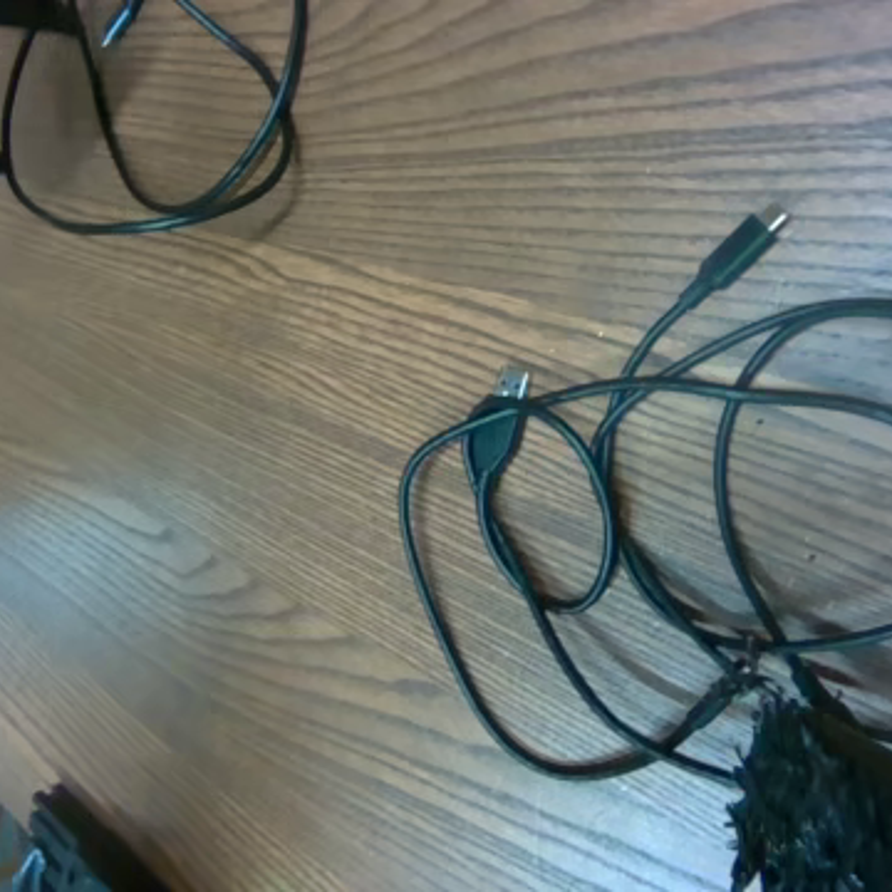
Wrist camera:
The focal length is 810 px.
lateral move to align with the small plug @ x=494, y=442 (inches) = right by 1.9
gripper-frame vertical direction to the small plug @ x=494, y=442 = down
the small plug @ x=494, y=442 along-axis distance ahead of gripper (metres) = 0.211
